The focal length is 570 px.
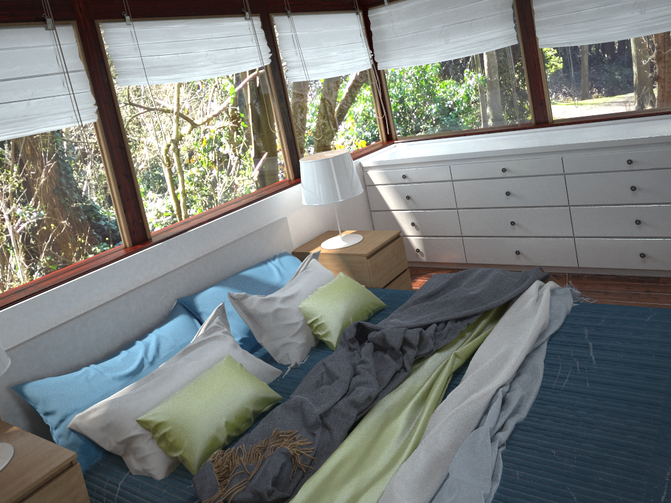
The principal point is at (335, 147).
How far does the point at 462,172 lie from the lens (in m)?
4.06

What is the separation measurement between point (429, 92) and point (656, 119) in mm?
1727

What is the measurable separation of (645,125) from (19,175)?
3617mm

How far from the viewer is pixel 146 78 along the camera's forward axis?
3.13m

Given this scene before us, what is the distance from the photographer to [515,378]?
2161 millimetres

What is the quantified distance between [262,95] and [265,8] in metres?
0.63

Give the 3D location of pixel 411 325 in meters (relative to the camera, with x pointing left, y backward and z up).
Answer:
(-0.33, -2.47, -0.77)

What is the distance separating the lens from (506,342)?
2416 millimetres

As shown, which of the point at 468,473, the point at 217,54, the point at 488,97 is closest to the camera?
the point at 468,473

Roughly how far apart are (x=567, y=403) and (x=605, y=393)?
140mm

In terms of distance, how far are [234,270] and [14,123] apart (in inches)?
55.9

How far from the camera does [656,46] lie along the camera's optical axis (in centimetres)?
384

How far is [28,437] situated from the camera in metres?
2.08

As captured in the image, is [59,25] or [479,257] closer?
[59,25]

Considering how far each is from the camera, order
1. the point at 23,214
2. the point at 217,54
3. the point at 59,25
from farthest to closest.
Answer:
the point at 217,54, the point at 59,25, the point at 23,214

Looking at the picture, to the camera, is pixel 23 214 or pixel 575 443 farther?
pixel 23 214

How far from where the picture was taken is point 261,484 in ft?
5.85

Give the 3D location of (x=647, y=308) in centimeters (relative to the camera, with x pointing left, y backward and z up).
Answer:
(-139, -255, -72)

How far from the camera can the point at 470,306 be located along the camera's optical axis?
8.64 feet

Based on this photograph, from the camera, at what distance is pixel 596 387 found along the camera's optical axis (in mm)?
2062

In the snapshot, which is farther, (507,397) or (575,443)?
(507,397)

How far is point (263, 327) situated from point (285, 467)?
95cm

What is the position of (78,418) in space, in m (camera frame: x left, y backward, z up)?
(0.98, -2.19, -1.04)
